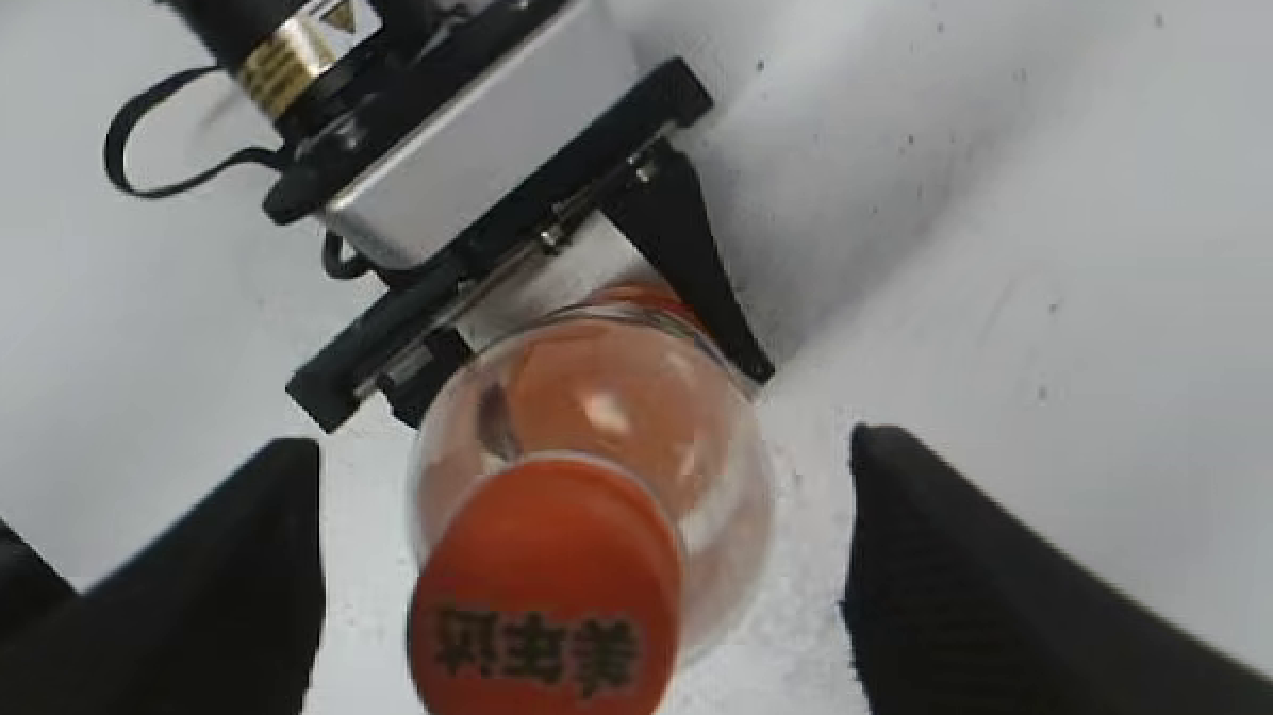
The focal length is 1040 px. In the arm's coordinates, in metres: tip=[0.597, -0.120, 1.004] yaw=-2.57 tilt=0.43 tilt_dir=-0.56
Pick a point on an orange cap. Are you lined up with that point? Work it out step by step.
Orange cap: pixel (543, 622)
Spot straight below the gripper: (586, 518)
Gap right in the image ≈ 0.000 m
Gap up in the image ≈ -0.006 m
Image right, in the arm's axes = (cos(yaw), sin(yaw)) = (cos(-2.57), sin(-2.57)) = (-0.841, -0.541)
Image up, in the arm's axes = (-sin(yaw), cos(yaw)) = (0.541, -0.841)
Move = gap right · image right + gap up · image up = 0.000 · (-0.841, -0.541) + (-0.006) · (0.541, -0.841) = (-0.003, 0.005) m
Target = tip + move = (0.597, -0.120) + (-0.003, 0.005) = (0.594, -0.115) m
Distance to move = √((-0.003)² + 0.005²) = 0.006 m
Lined up (within 0.02 m)? 0.006 < 0.02, so yes
